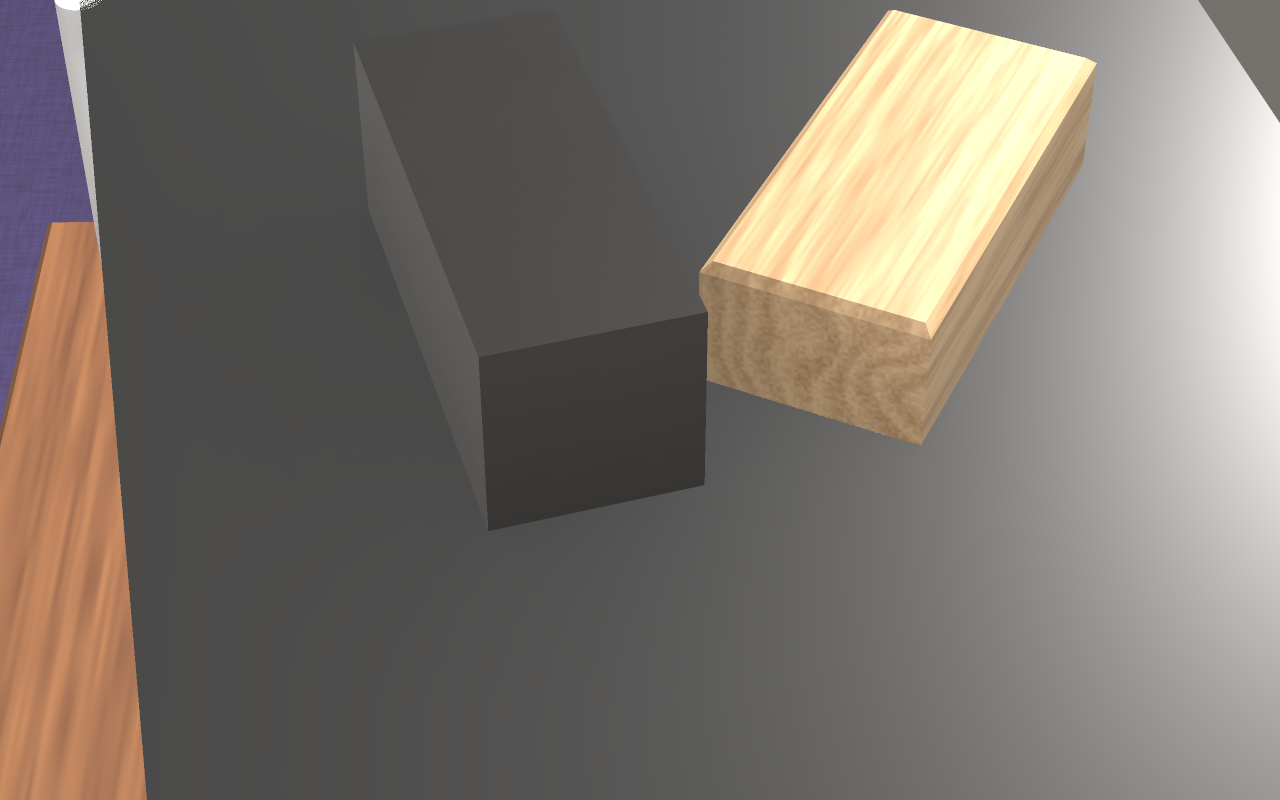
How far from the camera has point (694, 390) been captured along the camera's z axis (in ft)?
1.160

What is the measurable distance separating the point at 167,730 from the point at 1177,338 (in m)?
0.160

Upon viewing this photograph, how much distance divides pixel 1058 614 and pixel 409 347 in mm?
105

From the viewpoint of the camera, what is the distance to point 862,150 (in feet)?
1.269

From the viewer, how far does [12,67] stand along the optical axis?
2.132 metres

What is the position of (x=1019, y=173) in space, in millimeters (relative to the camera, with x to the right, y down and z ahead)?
(56, -33, 383)

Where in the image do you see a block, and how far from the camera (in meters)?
[896,225], 0.373 meters

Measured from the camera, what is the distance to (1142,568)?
0.354m

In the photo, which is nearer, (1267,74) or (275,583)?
(275,583)

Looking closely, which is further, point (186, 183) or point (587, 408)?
point (186, 183)

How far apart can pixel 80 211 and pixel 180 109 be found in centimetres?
159.5

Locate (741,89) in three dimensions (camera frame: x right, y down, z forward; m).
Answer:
(0.017, -0.052, 0.438)

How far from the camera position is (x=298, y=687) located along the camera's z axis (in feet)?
1.108

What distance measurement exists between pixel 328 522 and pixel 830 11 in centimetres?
14.8

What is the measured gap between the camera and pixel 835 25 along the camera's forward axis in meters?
0.452

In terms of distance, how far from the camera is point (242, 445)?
0.372 meters

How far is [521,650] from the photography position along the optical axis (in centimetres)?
34.3

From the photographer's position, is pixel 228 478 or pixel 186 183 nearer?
pixel 228 478
